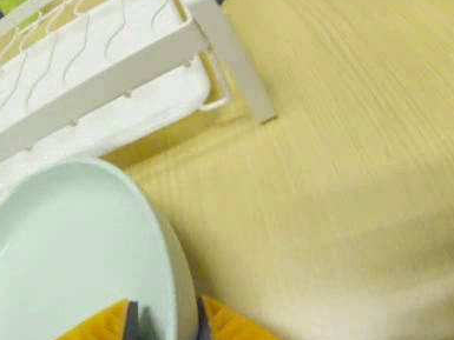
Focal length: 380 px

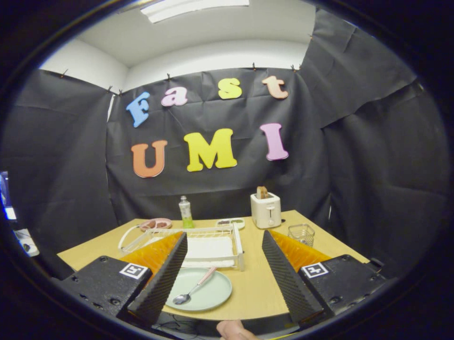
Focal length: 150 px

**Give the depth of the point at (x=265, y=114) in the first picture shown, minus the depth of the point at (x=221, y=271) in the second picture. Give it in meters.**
-0.143 m.

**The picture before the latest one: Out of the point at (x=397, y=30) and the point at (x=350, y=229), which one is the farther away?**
The point at (x=397, y=30).

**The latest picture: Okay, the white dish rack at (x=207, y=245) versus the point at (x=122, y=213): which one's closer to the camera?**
The white dish rack at (x=207, y=245).

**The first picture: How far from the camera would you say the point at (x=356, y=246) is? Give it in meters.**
Roughly 0.150 m.

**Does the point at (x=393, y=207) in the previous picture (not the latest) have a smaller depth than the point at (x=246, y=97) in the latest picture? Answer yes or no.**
Yes.

